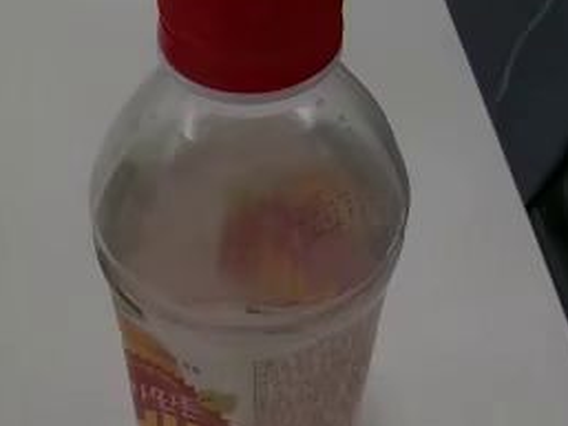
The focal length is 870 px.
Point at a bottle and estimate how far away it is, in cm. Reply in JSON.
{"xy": [250, 230], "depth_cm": 16.1}
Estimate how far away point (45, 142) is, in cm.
41.1
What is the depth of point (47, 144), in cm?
41.0
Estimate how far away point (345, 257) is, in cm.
16.8
